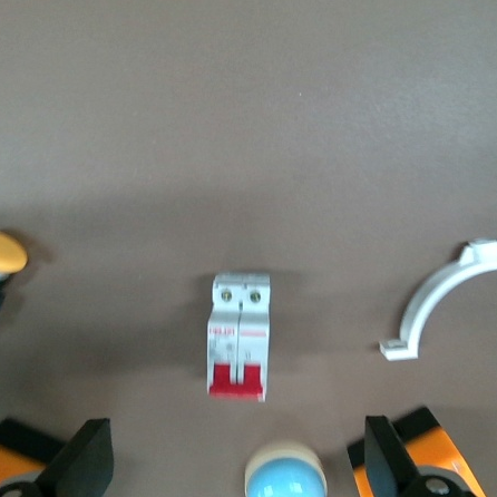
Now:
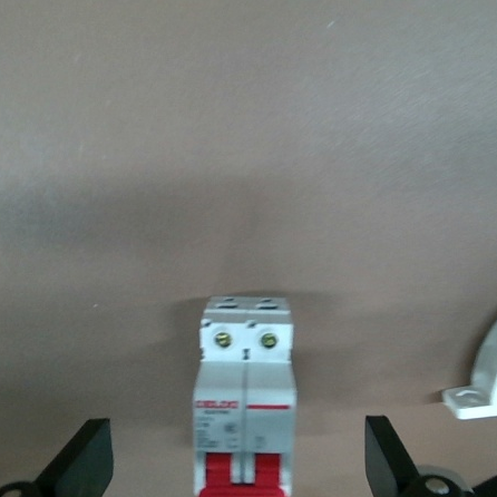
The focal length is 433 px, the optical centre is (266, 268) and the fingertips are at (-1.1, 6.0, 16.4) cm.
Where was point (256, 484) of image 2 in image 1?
[245, 383]
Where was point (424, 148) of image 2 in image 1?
[363, 175]
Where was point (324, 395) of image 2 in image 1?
[296, 344]
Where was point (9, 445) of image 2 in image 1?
[76, 377]
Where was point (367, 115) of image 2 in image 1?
[324, 152]
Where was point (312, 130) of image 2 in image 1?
[288, 161]
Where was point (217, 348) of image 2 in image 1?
[223, 301]
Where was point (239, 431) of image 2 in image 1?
[235, 350]
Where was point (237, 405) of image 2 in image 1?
[234, 332]
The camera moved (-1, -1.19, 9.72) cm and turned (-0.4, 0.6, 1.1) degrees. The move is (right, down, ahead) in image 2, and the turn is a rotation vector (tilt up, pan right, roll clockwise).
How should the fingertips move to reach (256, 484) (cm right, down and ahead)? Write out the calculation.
Match in image 1: (245, 383)
Lens distortion: small
Without the rotation = (245, 383) rotated by (0.4, -0.6, -1.1) degrees = (243, 380)
Disparity in y = 380 − 484 = -104 px
Pixels from centre = 380 − 268 = 112 px
Depth = (focal length × move down − pixels from centre × move ahead) / disparity = (433 × (-1.19) − 112 × 9.72) / (-104) = (-515.27 − 1088.64) / (-104) = -1603.91 / (-104) = 15.4 cm
Right of the camera = (x − centre x) × depth / focal length = (256 − 266) × 15.4 / 433 = -0.4 cm
Down from the camera = (y − centre y) × depth / focal length = (484 − 268) × 15.4 / 433 = 7.7 cm
From the fingertips = (right, down, depth) − fingertips = (-0.4, 7.7, 15.4) − (-1.1, 6.0, 16.4) = (0.7, 1.7, -1.0) cm
If I closed now, would that point be between the fingertips? maybe
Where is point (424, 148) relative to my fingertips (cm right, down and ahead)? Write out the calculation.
Match in image 1: (363, 175)
Lens distortion: small
Without the rotation = (363, 175) rotated by (0.4, -0.6, -1.1) degrees = (357, 170)
Disparity in x = 357 − 424 = -67 px
Pixels from centre = 357 − 266 = 91 px
Depth = (focal length × move right − pixels from centre × move ahead) / disparity = (433 × (-1) − 91 × 9.72) / (-67) = (-433 − 884.52) / (-67) = -1317.52 / (-67) = 19.7 cm
Right of the camera = (x − centre x) × depth / focal length = (424 − 266) × 19.7 / 433 = 7.2 cm
Down from the camera = (y − centre y) × depth / focal length = (148 − 268) × 19.7 / 433 = -5.5 cm
From the fingertips = (right, down, depth) − fingertips = (7.2, -5.5, 19.7) − (-1.1, 6.0, 16.4) = (8.3, -11.5, 3.3) cm
If I closed now, would that point be between the fingertips? no
